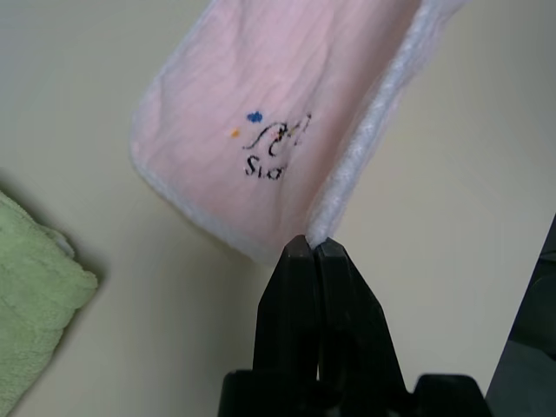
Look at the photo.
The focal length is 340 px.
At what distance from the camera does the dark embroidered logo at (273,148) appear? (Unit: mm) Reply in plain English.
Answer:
Along the camera's viewing axis, the dark embroidered logo at (273,148) is 186 mm out.
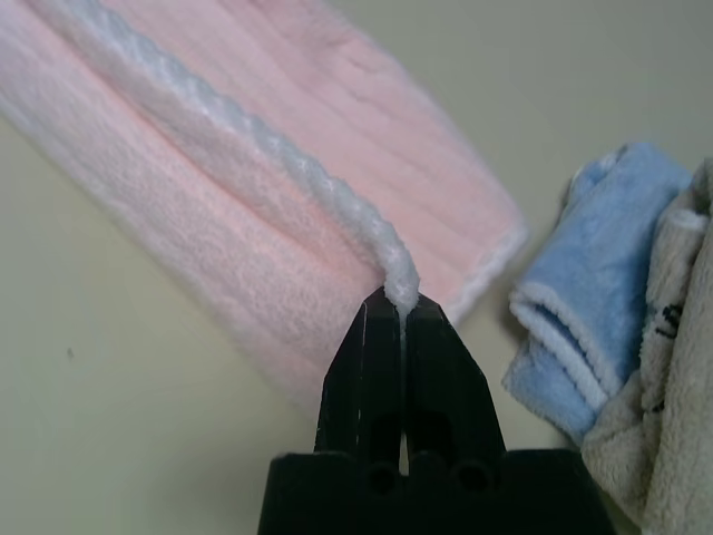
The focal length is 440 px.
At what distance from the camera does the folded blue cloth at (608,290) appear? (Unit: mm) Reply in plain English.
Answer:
Along the camera's viewing axis, the folded blue cloth at (608,290) is 189 mm out.
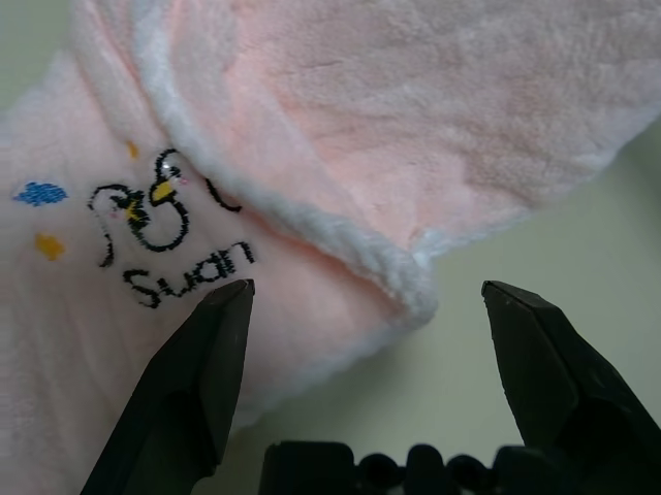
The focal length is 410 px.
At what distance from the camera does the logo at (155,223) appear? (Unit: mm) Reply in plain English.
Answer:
Along the camera's viewing axis, the logo at (155,223) is 114 mm out.
